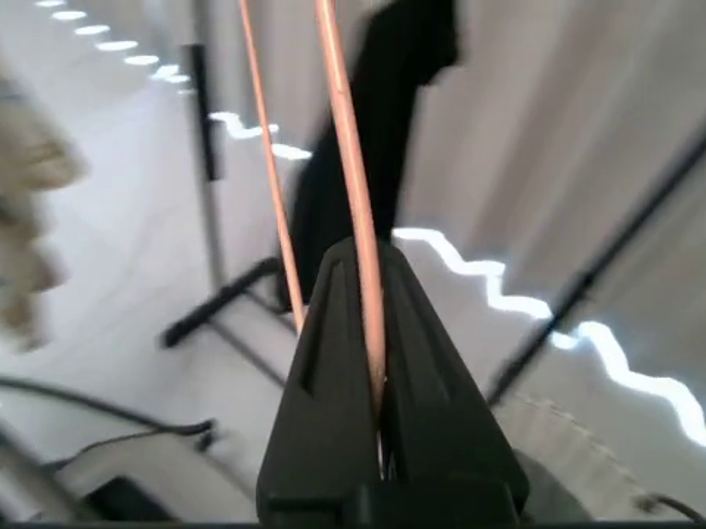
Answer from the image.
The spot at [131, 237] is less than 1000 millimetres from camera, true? no
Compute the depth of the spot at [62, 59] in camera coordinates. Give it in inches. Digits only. 76.4
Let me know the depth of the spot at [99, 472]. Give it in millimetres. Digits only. 792
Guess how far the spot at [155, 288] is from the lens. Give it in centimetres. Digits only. 134.7
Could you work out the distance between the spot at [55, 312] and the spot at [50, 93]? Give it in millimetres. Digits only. 1058
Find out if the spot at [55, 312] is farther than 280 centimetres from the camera no
